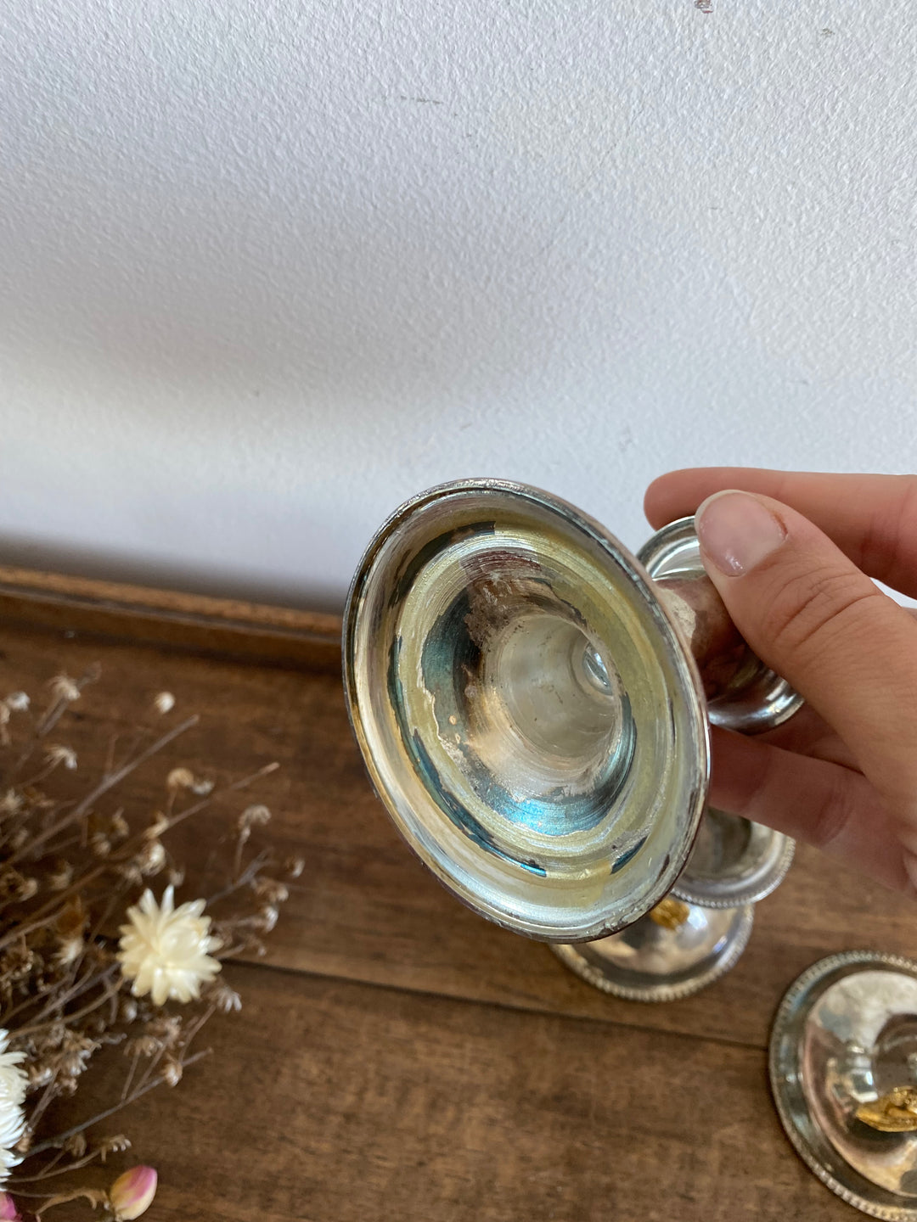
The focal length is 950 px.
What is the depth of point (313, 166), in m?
0.28
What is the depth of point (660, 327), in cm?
32.0
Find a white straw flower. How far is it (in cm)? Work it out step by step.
Pixel: (168, 949)
Edge pixels: (165, 888), (175, 1000)
Size in pixels = sqrt((175 - 165)**2 + (1000 - 888)**2) = 112 px
Real size ~ 3.7 cm
Depth = focal length * real size / size in pixels = 950 * 3.7 / 112 = 31.4 cm
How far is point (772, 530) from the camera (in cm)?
26.7
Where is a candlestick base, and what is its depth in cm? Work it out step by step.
Pixel: (664, 955)
Edge pixels: (576, 972), (750, 935)
Size in pixels = sqrt((750 - 576)**2 + (972 - 935)**2) = 178 px
Real size ~ 6.9 cm
Depth = focal length * real size / size in pixels = 950 * 6.9 / 178 = 36.8 cm
